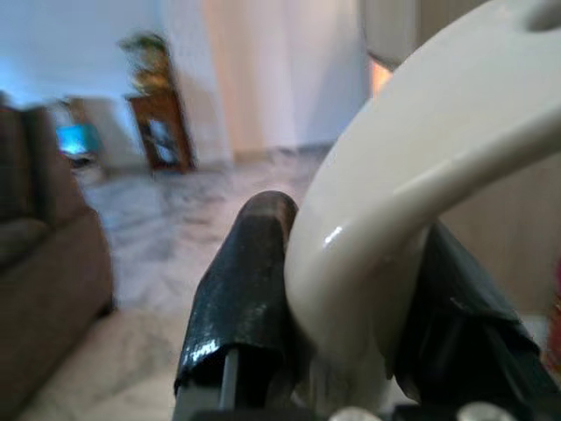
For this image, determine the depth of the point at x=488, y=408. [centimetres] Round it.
About 6 centimetres
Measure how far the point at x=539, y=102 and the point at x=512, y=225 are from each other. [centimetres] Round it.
About 108 centimetres
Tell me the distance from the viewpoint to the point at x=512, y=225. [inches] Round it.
About 38 inches
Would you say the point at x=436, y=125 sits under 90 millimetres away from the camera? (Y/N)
Y
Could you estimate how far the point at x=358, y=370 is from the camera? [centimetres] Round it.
About 7 centimetres
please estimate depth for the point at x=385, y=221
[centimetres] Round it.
About 6 centimetres
